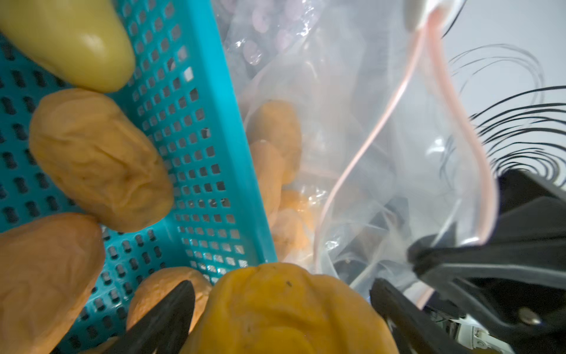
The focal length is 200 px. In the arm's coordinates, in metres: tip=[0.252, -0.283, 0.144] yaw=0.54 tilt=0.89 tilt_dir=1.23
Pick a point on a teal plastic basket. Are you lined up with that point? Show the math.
Teal plastic basket: pixel (177, 100)
Going straight down, the gripper lands at: (281, 290)
Gap right in the image: about -0.030 m
Gap up in the image: about 0.098 m
Image right, in the arm's axes = (cos(yaw), sin(yaw)) = (cos(0.54), sin(0.54)) = (0.858, 0.514)
Image up, in the arm's axes = (-sin(yaw), cos(yaw)) = (-0.514, 0.858)
Move = gap right * image right + gap up * image up = -0.030 * (0.858, 0.514) + 0.098 * (-0.514, 0.858) = (-0.076, 0.069) m
New position = tip + move = (0.252, -0.283) + (-0.076, 0.069) = (0.176, -0.214) m
Distance to move = sqrt((-0.076)^2 + 0.069^2) = 0.103 m
Lined up (within 0.02 m)? 0.103 >= 0.02, so no
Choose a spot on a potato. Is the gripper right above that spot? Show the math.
Potato: pixel (95, 154)
Going straight down, the gripper lands at: (281, 290)
Gap right in the image: about -0.067 m
Gap up in the image: about 0.063 m
Image right, in the arm's axes = (cos(yaw), sin(yaw)) = (cos(0.54), sin(0.54)) = (0.858, 0.514)
Image up, in the arm's axes = (-sin(yaw), cos(yaw)) = (-0.514, 0.858)
Move = gap right * image right + gap up * image up = -0.067 * (0.858, 0.514) + 0.063 * (-0.514, 0.858) = (-0.090, 0.020) m
New position = tip + move = (0.252, -0.283) + (-0.090, 0.020) = (0.162, -0.263) m
Distance to move = sqrt((-0.090)^2 + 0.020^2) = 0.092 m
Lined up (within 0.02 m)? 0.092 >= 0.02, so no
